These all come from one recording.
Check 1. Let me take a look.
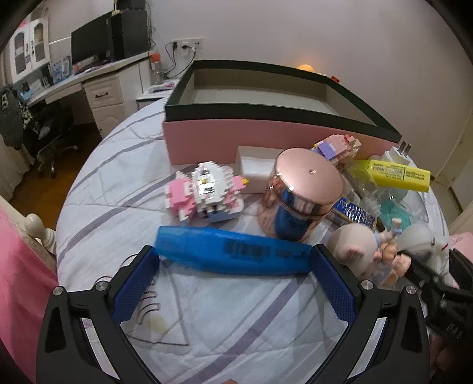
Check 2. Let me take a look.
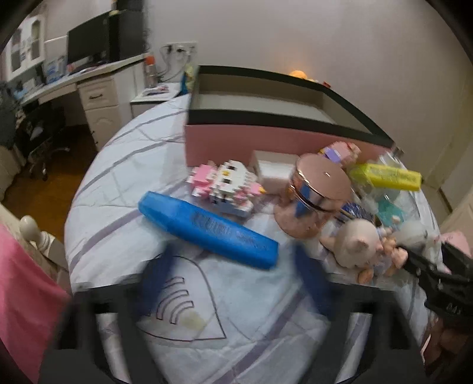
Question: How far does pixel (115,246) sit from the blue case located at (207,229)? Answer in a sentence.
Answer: Taking depth into account, the blue case located at (207,229) and pixel (115,246) are 7.0 cm apart.

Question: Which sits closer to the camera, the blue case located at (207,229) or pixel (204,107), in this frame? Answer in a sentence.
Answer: Of the blue case located at (207,229) and pixel (204,107), nearest the camera position is the blue case located at (207,229).

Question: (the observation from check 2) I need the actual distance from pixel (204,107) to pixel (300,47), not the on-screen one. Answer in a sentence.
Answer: The distance separating pixel (204,107) and pixel (300,47) is roughly 126.7 cm.

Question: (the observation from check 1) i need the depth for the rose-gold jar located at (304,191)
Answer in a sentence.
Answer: The distance from the camera to the rose-gold jar located at (304,191) comes out to 8.7 cm.

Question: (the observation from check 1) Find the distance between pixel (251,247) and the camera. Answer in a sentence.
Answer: The distance from the camera to pixel (251,247) comes out to 9.8 cm.

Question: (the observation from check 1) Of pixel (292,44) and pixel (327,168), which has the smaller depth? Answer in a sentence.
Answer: In the depth comparison of pixel (292,44) and pixel (327,168), the closer one is pixel (327,168).

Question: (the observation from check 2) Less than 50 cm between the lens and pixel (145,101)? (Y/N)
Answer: N

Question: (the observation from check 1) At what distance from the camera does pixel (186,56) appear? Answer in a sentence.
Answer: The z-distance from the camera to pixel (186,56) is 102.7 cm.

